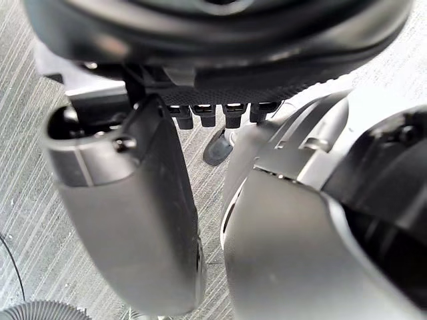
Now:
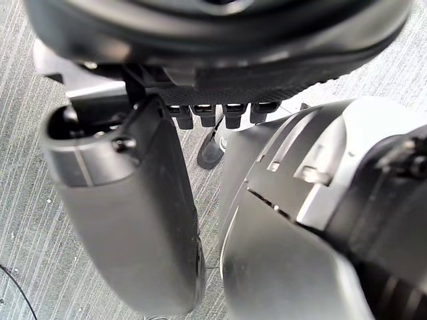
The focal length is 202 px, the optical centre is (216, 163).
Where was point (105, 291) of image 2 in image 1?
[94, 271]
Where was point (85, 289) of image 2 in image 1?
[74, 266]
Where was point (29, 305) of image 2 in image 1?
[17, 273]
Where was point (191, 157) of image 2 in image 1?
[197, 152]
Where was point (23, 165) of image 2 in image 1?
[33, 135]
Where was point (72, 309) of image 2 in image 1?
[58, 284]
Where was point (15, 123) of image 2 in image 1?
[31, 93]
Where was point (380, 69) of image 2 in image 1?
[397, 91]
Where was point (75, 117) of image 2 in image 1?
on the gripper
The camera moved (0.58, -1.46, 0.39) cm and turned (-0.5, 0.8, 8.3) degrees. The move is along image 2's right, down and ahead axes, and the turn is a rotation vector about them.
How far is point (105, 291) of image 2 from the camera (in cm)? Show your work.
Same point in image 1: (94, 271)
Lens distortion: small
Corrected for the turn = (94, 271) rotated by (0.5, -0.8, -8.3) degrees = (108, 286)
Disparity in y = 286 − 291 = -5 px, too small to triangulate
Depth ≈ 63.7 cm
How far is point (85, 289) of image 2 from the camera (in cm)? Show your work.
Same point in image 1: (74, 266)
Lens distortion: small
Corrected for the turn = (74, 266) rotated by (0.5, -0.8, -8.3) degrees = (87, 284)
Disparity in y = 284 − 289 = -5 px, too small to triangulate
Depth ≈ 63.3 cm
